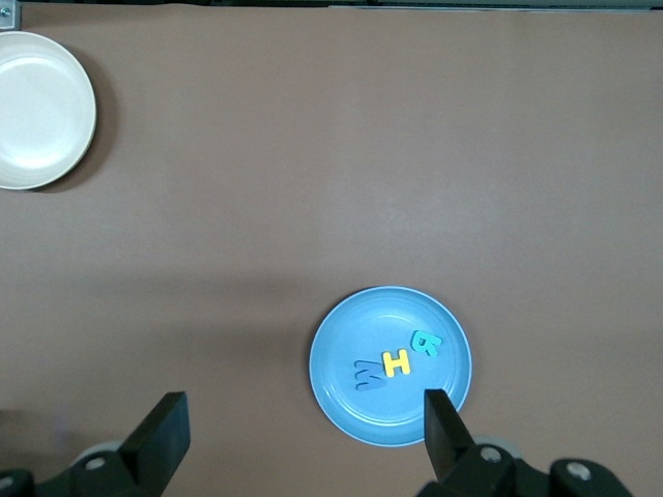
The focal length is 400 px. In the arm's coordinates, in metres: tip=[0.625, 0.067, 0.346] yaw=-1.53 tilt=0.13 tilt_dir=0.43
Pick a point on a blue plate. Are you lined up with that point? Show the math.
Blue plate: pixel (390, 344)
Where the gripper would land: (337, 298)
Error right in the picture ≈ 0.066 m
Error up in the picture ≈ -0.058 m
Picture right, in the arm's axes = (cos(yaw), sin(yaw)) = (cos(-1.53), sin(-1.53)) = (0.041, -0.999)
Picture up, in the arm's axes = (-sin(yaw), cos(yaw)) = (0.999, 0.041)
Move = error right × picture right + error up × picture up = 0.066 × (0.041, -0.999) + (-0.058) × (0.999, 0.041) = (-0.055, -0.068) m
Target = tip + move = (0.625, 0.067) + (-0.055, -0.068) = (0.570, -0.001) m
Distance to move = √((-0.055)² + (-0.068)²) = 0.087 m
Lined up (within 0.02 m)? 0.087 ≥ 0.02, so no
